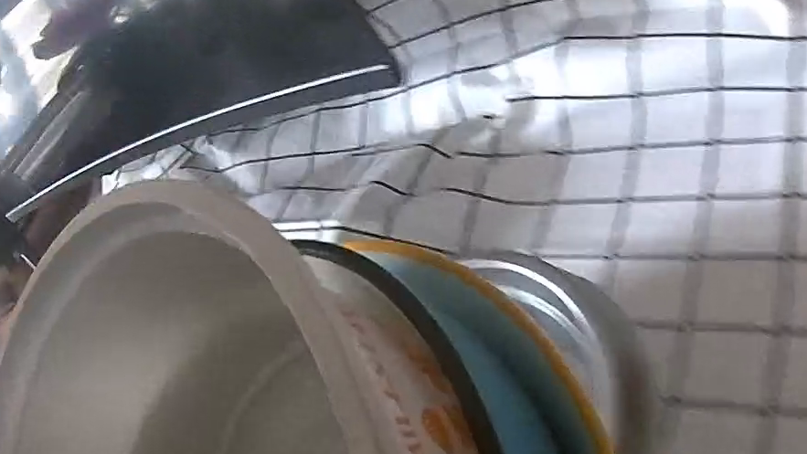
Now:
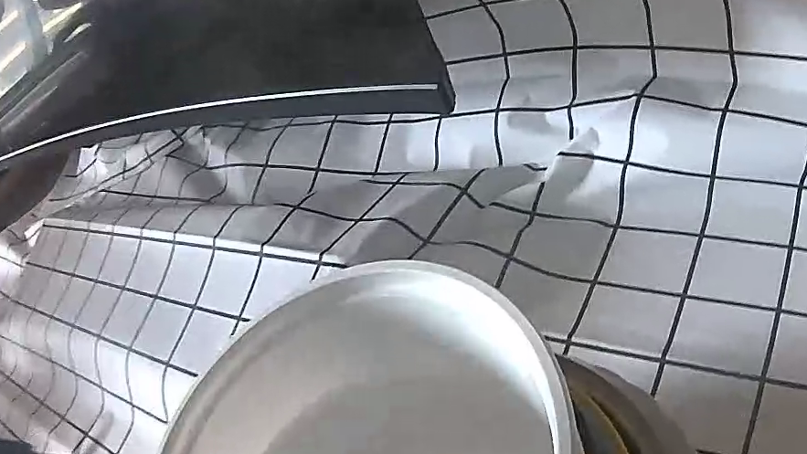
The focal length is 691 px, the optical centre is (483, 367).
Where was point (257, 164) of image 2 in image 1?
[260, 159]
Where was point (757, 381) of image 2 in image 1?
[693, 259]
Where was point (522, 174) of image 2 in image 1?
[479, 123]
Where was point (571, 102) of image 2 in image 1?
[510, 55]
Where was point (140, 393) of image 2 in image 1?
hidden
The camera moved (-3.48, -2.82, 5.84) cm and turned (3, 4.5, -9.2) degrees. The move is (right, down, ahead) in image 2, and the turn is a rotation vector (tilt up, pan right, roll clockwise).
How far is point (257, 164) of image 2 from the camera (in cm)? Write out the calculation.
In image 1: (260, 159)
Lens distortion: too large to triangulate
Depth by eye ≈ 47.9 cm
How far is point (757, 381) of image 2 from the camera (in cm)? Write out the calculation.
In image 1: (693, 259)
Lens distortion: too large to triangulate
Depth by eye ≈ 28.8 cm
